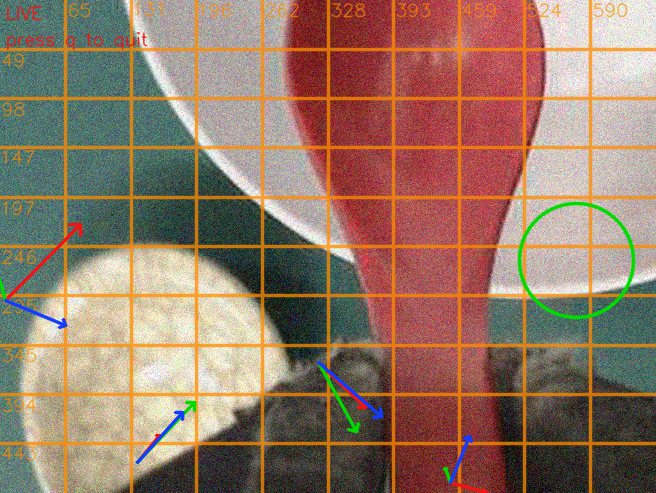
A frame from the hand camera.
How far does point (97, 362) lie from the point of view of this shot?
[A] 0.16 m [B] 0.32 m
[B] 0.32 m
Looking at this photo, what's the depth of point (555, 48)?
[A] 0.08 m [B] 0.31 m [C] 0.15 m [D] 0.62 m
[B] 0.31 m
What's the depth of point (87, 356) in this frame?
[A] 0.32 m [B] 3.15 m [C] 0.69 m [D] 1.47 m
[A] 0.32 m
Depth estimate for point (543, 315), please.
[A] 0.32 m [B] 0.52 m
[A] 0.32 m
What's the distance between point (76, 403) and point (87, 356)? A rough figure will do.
0.01 m
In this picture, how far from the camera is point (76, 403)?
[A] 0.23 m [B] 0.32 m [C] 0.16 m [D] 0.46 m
[B] 0.32 m
